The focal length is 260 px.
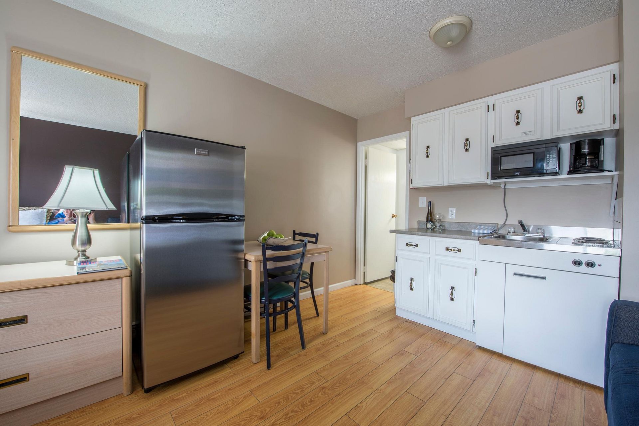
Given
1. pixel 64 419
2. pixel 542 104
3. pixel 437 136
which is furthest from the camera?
pixel 437 136

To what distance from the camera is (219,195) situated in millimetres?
1852

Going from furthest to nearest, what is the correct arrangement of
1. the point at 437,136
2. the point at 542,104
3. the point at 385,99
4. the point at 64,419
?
1. the point at 385,99
2. the point at 437,136
3. the point at 542,104
4. the point at 64,419

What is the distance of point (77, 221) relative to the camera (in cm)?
167

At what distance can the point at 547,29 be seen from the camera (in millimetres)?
2055

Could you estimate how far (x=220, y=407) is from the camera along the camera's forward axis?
60.4 inches

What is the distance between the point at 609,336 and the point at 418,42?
7.82 feet

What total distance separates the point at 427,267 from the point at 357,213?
1.60 meters

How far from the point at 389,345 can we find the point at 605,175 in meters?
2.08

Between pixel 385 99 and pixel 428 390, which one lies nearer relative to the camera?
pixel 428 390

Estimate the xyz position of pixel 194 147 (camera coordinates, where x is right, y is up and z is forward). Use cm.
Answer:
(-84, 45, 174)

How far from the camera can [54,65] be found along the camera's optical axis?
1.81 metres

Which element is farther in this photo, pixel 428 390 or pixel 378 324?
pixel 378 324

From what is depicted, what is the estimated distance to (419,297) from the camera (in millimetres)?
2646

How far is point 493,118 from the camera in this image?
2.43 meters

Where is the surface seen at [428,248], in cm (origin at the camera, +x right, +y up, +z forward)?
(109, -35, 258)

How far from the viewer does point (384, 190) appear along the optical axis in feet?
14.1

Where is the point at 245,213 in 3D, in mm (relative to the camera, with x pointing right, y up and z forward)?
(-778, -5, 2697)

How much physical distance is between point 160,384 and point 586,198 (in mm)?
3489

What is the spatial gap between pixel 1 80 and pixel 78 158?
581 millimetres

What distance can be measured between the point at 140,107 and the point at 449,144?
2915 millimetres

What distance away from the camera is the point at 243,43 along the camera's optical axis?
89.7 inches

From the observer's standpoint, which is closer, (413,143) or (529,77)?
(529,77)
